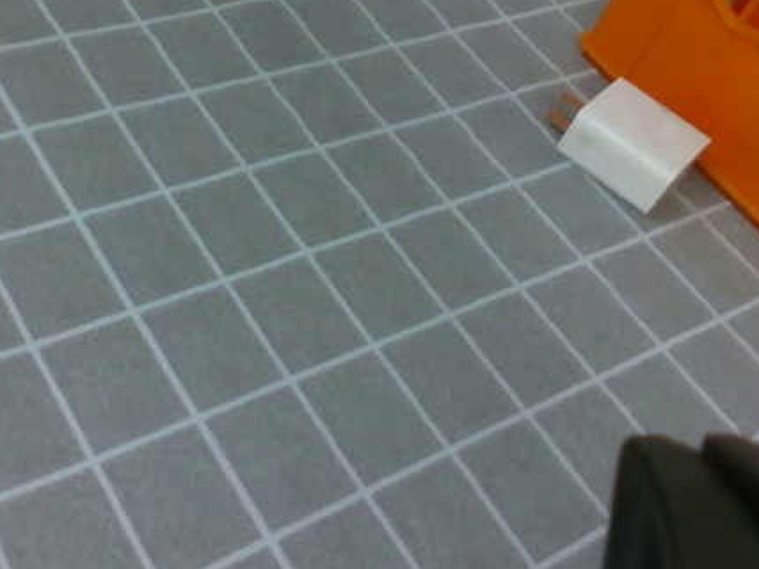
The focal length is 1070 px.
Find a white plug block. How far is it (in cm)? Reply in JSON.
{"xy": [626, 139], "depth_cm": 49.9}
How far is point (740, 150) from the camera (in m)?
0.51
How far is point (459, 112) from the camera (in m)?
0.52
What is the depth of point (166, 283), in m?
0.41
